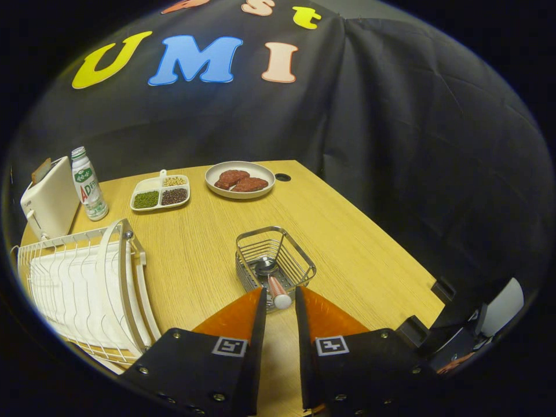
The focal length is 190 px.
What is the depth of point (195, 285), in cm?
24.1
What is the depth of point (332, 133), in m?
0.893
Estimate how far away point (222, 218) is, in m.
0.377
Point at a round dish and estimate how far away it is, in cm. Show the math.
Location: (259, 171)
Endpoints: (205, 180), (275, 180)
Size in pixels = 275 − 205 = 70 px
Actual size ≈ 19.4 cm
Depth = focal length × actual size ÷ size in pixels = 190 × 19.4 ÷ 70 = 52.7 cm
